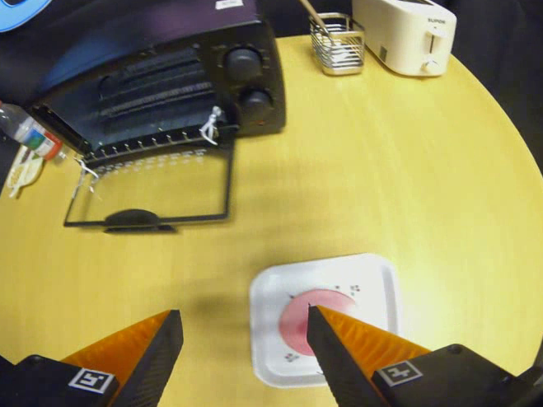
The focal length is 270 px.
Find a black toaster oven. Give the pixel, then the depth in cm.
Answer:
(170, 81), 39.6 cm

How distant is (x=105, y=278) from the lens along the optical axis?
1.053ft

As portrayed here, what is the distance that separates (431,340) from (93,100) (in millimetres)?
644

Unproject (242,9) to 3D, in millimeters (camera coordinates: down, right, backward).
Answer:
(-230, -22, -208)

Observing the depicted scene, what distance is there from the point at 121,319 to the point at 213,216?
0.691ft

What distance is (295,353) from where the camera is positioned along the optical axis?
25.1cm

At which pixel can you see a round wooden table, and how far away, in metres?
(418, 168), 0.313 metres

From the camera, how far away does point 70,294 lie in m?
0.316

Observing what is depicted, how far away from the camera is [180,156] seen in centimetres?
38.3

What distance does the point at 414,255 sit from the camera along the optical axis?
0.895 ft

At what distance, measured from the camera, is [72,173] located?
418mm

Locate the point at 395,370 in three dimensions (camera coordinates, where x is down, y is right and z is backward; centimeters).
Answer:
(6.5, 4.4, -6.8)

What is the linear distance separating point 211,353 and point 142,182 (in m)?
0.294

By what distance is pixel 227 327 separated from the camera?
0.277 metres

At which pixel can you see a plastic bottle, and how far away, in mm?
(25, 132), 316 mm

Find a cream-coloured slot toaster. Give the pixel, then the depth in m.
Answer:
(404,28), 0.277 m

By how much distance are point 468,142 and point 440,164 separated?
3.05 inches

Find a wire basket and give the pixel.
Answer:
(339, 45)

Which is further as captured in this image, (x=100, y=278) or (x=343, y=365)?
(x=100, y=278)

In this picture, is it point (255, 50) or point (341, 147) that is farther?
point (341, 147)

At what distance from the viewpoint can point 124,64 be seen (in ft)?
0.688

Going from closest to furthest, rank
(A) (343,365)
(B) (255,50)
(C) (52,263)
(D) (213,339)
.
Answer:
(A) (343,365) → (B) (255,50) → (D) (213,339) → (C) (52,263)
